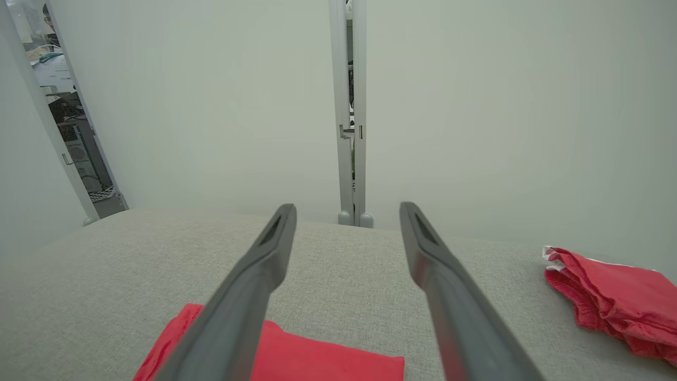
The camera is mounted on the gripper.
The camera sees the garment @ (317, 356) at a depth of 22.6 centimeters.
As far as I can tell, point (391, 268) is 36.9 centimeters from the camera.
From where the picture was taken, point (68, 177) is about 78.5 centimeters away.
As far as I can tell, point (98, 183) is 168.5 centimeters from the camera.
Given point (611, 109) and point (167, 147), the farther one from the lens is point (167, 147).
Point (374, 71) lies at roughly 62.2 centimeters from the camera.
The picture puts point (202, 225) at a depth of 51.2 centimeters.
